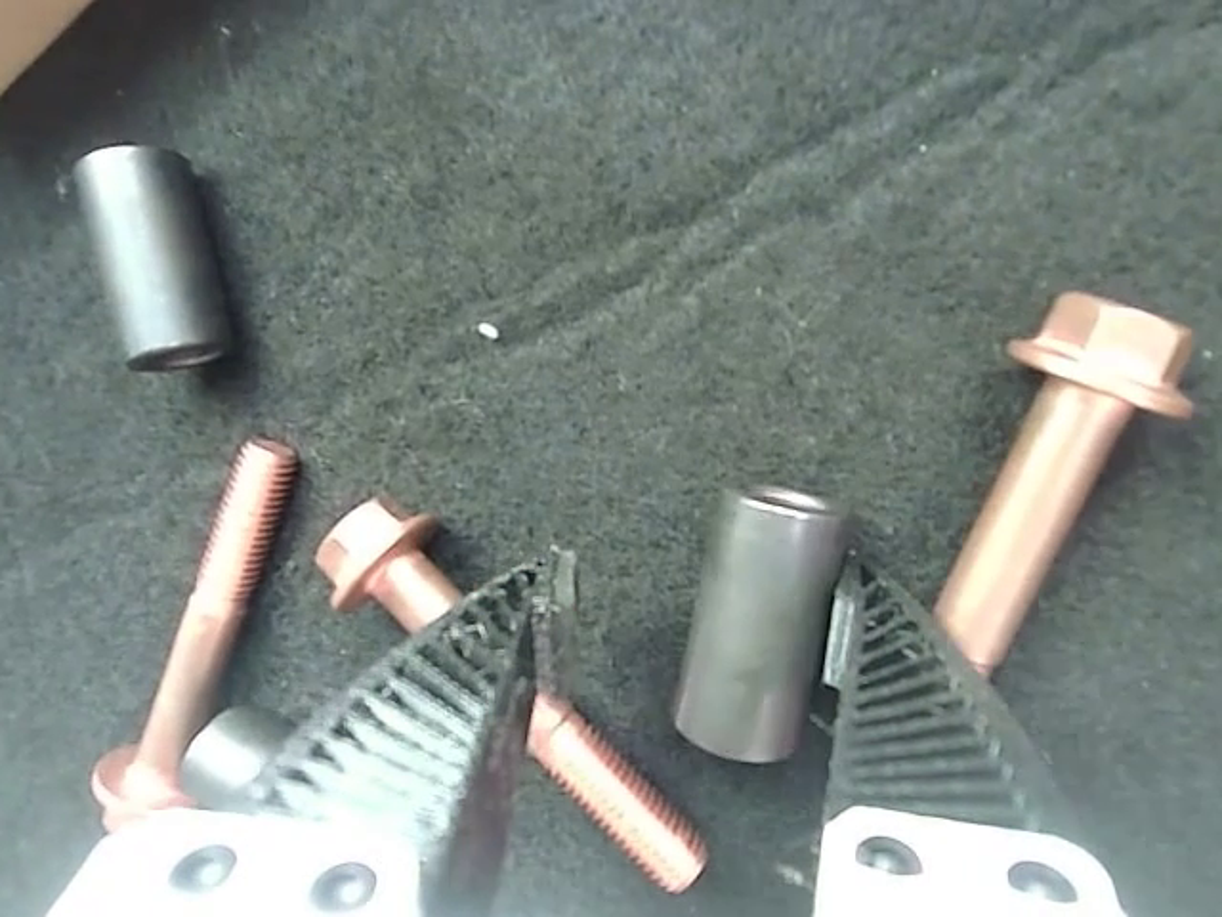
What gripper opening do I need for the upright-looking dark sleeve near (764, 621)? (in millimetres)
18 mm.
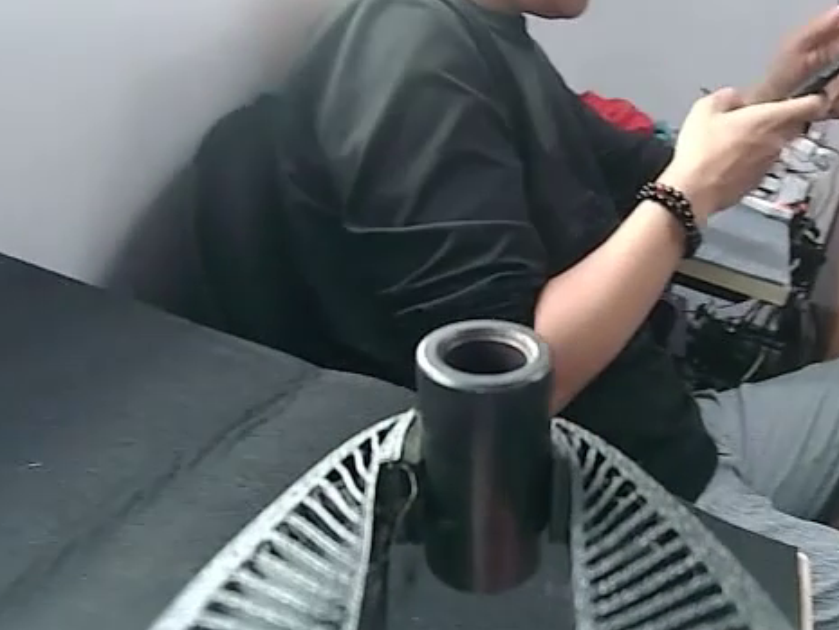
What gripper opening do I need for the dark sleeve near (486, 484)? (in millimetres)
20 mm.
